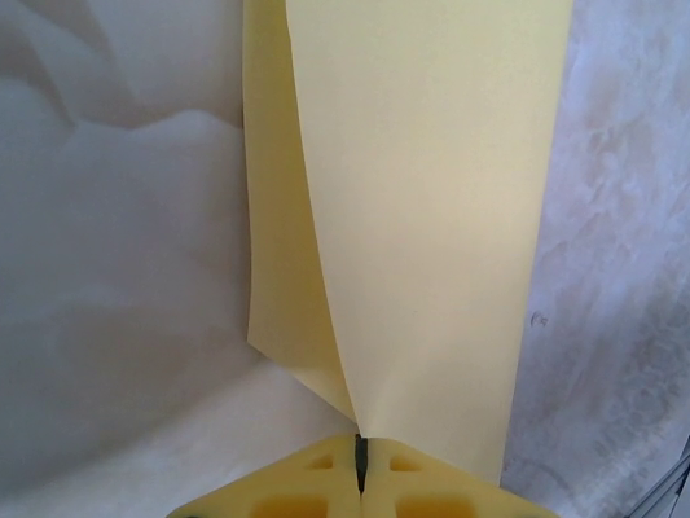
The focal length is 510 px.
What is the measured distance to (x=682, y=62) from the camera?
210 mm

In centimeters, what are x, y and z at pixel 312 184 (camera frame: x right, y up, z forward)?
(-0.6, 1.4, 9.5)

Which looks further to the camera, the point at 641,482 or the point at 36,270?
the point at 641,482

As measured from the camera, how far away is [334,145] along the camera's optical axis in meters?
0.10

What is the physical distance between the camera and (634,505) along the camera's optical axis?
1.456 feet

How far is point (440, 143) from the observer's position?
0.381ft

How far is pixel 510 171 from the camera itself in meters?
0.14

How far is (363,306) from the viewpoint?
112mm

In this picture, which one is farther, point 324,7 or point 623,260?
point 623,260

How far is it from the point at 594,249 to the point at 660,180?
0.06 metres

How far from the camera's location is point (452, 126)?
0.385 feet

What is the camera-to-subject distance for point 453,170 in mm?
121

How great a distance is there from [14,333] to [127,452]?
1.27 inches

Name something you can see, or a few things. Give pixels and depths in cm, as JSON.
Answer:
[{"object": "sheet", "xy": [431, 158], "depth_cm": 11.5}]

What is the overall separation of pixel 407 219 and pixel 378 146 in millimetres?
19

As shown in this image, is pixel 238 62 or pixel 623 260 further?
pixel 623 260

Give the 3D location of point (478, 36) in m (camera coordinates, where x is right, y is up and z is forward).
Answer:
(0.030, 0.050, 0.116)
